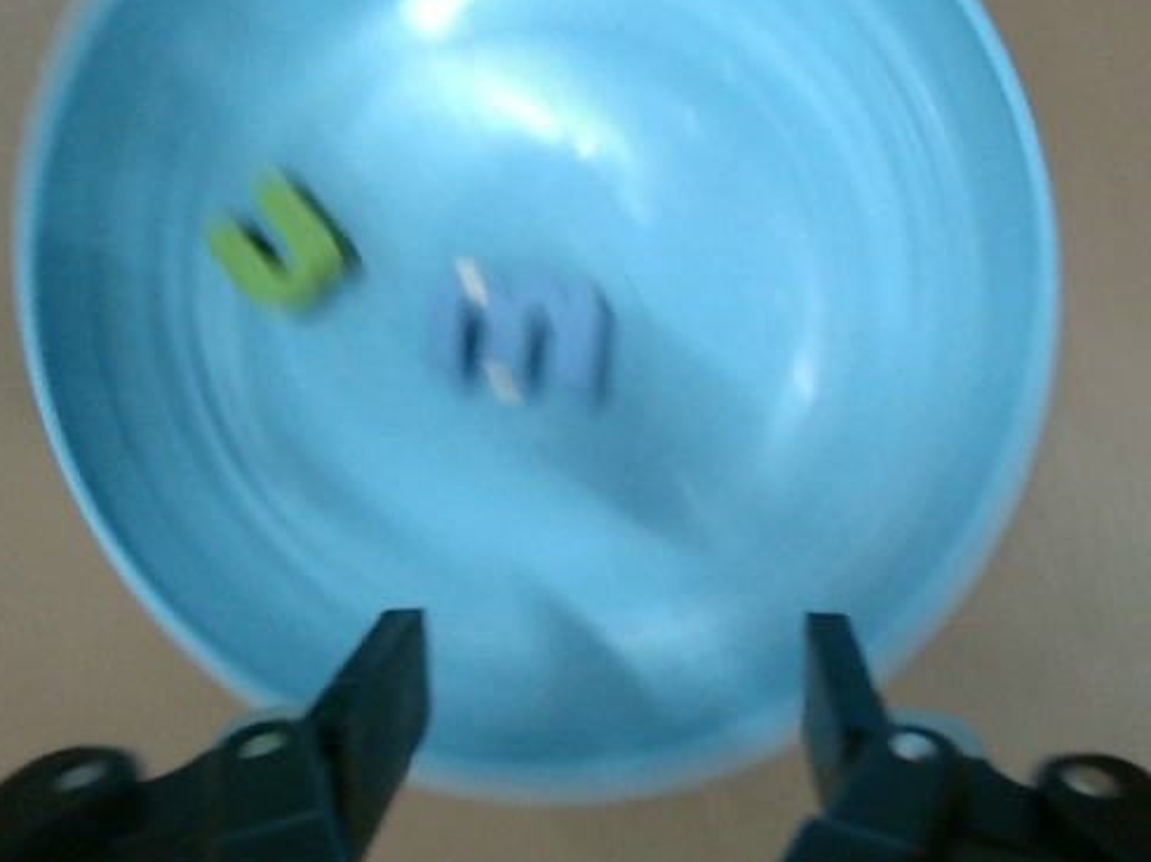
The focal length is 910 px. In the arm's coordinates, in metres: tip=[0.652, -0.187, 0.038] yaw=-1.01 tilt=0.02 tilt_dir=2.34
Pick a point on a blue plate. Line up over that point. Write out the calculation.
Blue plate: at (654, 360)
Going straight down, the gripper lands at: (625, 611)
Offset right in the picture ≈ 0.008 m
Offset up in the picture ≈ 0.055 m
Picture right, in the arm's axes = (cos(yaw), sin(yaw)) = (cos(-1.01), sin(-1.01)) = (0.532, -0.847)
Picture up, in the arm's axes = (-sin(yaw), cos(yaw)) = (0.847, 0.532)
Move = offset right × picture right + offset up × picture up = 0.008 × (0.532, -0.847) + 0.055 × (0.847, 0.532) = (0.051, 0.022) m
Target = tip + move = (0.652, -0.187) + (0.051, 0.022) = (0.703, -0.165) m
Distance to move = √(0.051² + 0.022²) = 0.056 m
Already lined up (within 0.02 m)? 0.056 ≥ 0.02, so no
